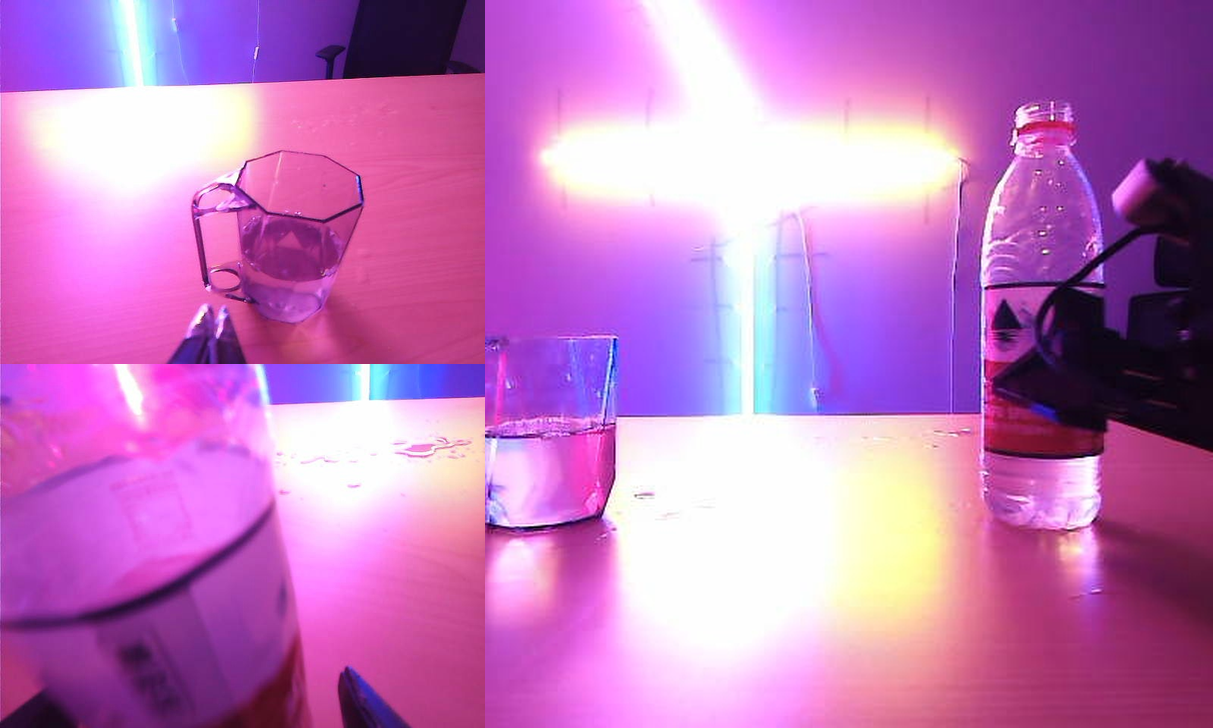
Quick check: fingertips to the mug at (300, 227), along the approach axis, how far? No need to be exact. 9 centimeters.
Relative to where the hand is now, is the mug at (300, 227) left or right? Right.
